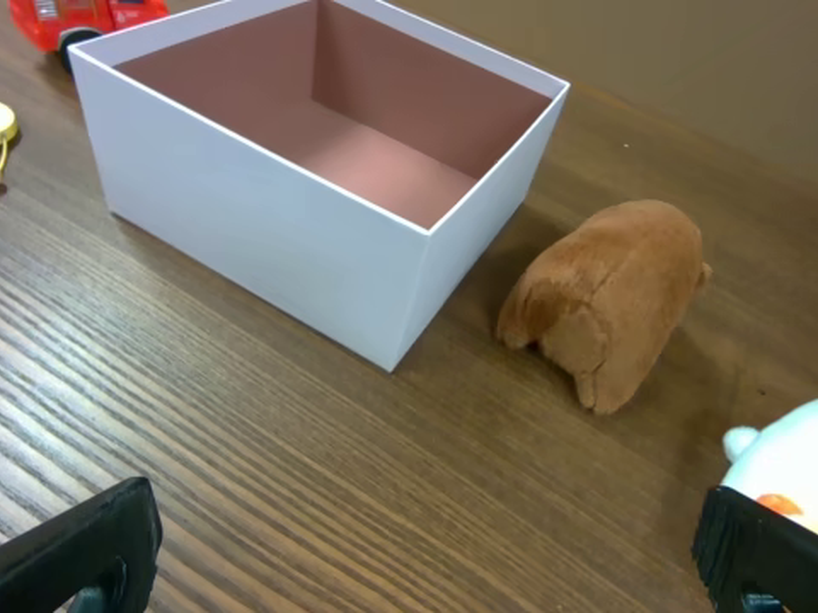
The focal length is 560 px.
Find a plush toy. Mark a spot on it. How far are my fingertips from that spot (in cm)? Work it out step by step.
Where the fingertips would meet: pixel (436, 507), depth ≈ 9.5 cm
Plush toy: pixel (604, 292), depth ≈ 25.1 cm
Forward = object depth - fingertip depth = 25.1 - 9.5 = 15.6 cm
Right of the fingertips ≈ 7.6 cm
Down from the fingertips ≈ -4.0 cm
Straight-line distance = √(forward² + right² + down²) = √(15.6² + 7.6² + (-4.0)²) = 17.8 cm
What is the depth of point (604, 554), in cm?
23.9
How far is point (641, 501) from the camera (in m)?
0.261
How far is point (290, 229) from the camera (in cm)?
24.4
